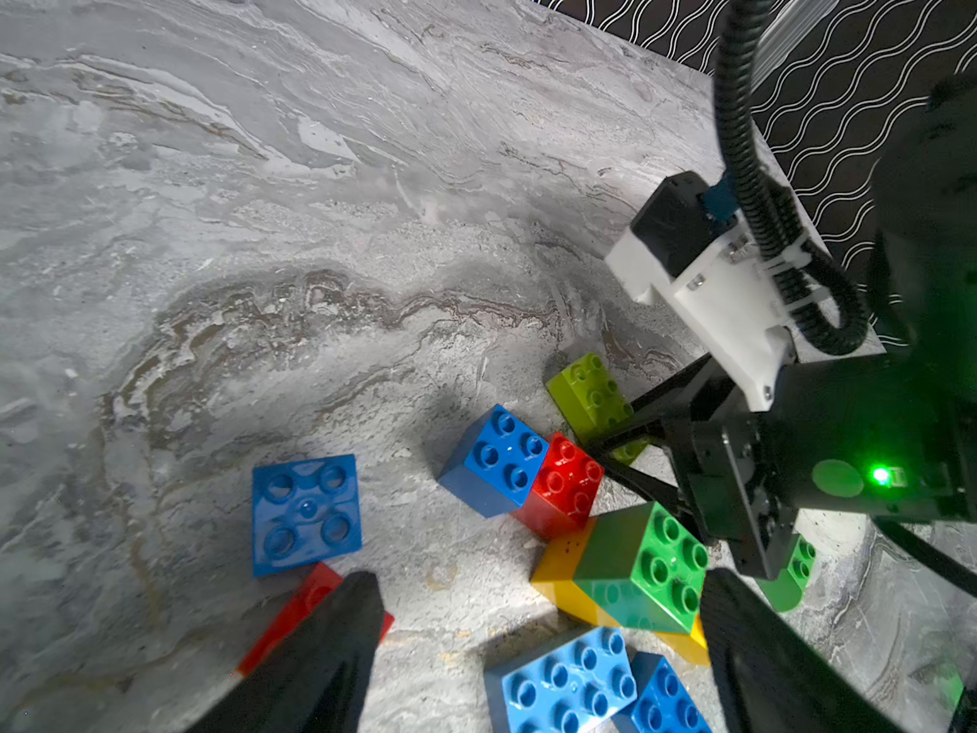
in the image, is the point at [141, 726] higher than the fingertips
No.
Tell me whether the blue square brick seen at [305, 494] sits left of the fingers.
yes
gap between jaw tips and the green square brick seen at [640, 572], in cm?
Distance is 7.3 cm.
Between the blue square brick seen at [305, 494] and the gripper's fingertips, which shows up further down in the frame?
The gripper's fingertips are further down in the frame.
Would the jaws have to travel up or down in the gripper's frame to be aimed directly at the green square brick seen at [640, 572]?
You'd move down.
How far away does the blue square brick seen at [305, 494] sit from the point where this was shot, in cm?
Roughly 14.2 cm.
